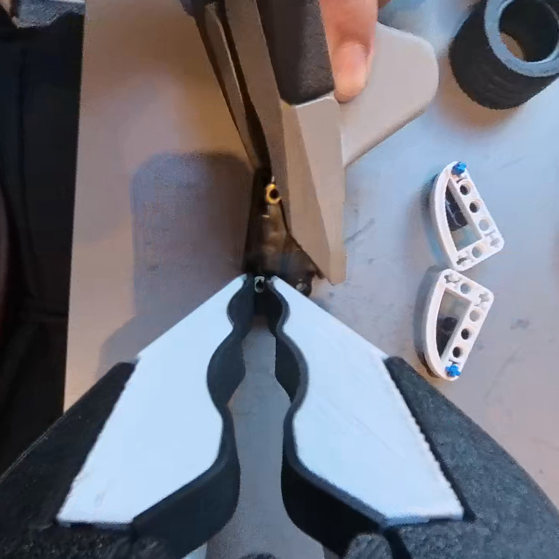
Looking at this photo, what's the depth of pixel (15, 203)?
[A] 446 mm
[B] 828 mm
[C] 1537 mm
[D] 240 mm
D
Determine whether pixel (3, 262) or pixel (281, 244) is closer to the camera.
[A] pixel (281, 244)
[B] pixel (3, 262)
A
From where this photo was taken, how far away is pixel (119, 412)?
[A] 259 mm
[B] 78 mm
[C] 142 mm
B
what depth is pixel (183, 148) at
[A] 101 mm
[B] 482 mm
[C] 170 mm
[D] 287 mm
C
Find the depth of pixel (381, 539).
[A] 58 mm
[B] 33 mm
A
How much distance separates the camera from pixel (289, 314)?
[A] 165 mm
[B] 113 mm
B
